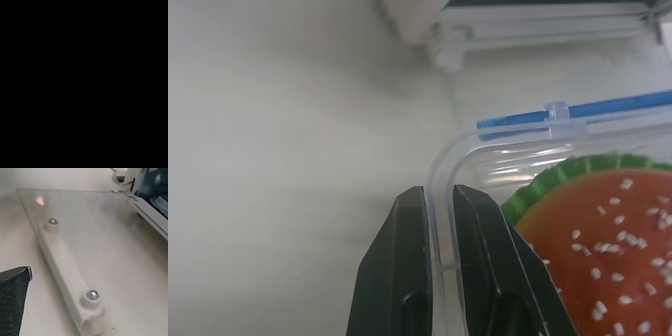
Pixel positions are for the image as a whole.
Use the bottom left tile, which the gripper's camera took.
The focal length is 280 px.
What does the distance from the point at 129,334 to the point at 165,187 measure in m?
0.24

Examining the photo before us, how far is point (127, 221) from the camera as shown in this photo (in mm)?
366

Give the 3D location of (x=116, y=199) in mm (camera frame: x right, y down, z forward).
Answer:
(50, -81, 427)

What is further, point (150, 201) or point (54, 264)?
point (150, 201)

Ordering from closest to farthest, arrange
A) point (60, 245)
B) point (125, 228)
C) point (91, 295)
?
point (91, 295) → point (60, 245) → point (125, 228)

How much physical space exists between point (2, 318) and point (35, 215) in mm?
269

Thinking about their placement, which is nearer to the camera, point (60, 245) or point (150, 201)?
point (60, 245)

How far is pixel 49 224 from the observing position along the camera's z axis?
0.888ft

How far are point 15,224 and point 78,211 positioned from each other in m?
0.09

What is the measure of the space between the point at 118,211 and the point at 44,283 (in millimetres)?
187

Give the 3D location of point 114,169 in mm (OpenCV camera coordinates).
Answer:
(62, -170, 562)

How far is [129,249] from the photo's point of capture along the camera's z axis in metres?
0.31

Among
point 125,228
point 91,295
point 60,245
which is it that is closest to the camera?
point 91,295

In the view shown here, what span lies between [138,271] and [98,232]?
0.08 metres

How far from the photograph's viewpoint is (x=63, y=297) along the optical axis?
0.762 feet

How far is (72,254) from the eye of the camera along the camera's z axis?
0.29 metres

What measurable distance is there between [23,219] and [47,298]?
0.14 metres

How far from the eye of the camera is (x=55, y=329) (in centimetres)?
20.5

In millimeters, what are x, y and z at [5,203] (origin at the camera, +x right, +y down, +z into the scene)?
(-98, -61, 363)

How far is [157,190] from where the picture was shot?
0.38 metres

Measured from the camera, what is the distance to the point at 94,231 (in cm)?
33.3

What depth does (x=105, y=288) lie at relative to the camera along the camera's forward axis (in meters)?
0.25
